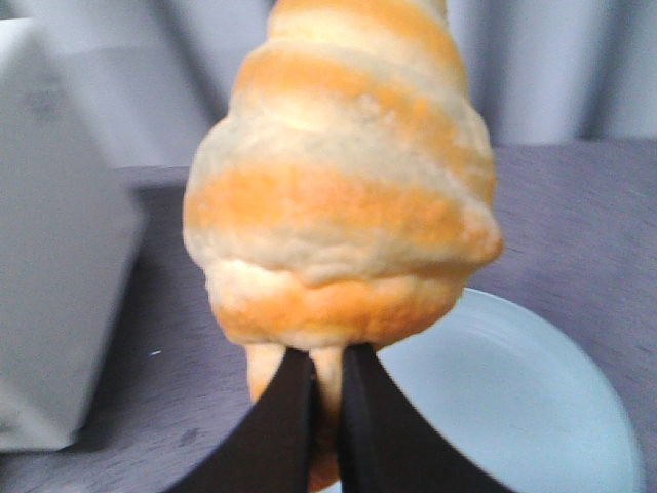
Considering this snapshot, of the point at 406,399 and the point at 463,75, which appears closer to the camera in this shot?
the point at 406,399

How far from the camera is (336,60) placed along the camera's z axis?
10.9 centimetres

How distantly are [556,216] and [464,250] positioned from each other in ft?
1.281

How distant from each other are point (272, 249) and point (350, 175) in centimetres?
2.1

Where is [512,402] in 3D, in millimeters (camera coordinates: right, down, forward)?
(117, 108, 328)

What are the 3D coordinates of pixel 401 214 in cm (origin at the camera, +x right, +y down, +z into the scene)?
(1.4, -0.4, 9.8)

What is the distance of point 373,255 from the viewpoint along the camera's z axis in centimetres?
9.8

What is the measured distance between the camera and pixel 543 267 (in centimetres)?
41.3

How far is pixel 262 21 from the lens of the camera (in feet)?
1.504

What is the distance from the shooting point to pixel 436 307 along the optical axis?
0.358 feet

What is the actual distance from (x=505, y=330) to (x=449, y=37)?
0.266 metres

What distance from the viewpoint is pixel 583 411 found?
1.037ft

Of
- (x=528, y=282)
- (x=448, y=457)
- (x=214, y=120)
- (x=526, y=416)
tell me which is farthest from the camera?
(x=214, y=120)

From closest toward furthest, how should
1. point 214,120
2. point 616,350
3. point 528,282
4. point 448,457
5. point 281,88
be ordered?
point 448,457
point 281,88
point 616,350
point 528,282
point 214,120

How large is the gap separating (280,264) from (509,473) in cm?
26.5

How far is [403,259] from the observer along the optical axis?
0.100m

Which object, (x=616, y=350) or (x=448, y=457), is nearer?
(x=448, y=457)

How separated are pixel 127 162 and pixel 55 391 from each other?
309 millimetres

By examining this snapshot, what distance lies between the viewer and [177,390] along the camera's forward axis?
0.361m

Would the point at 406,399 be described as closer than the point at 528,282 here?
Yes

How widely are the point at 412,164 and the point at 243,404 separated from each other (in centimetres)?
28.9

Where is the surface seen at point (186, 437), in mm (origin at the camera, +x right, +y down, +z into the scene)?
(-97, 133, 336)

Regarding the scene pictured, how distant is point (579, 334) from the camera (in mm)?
365
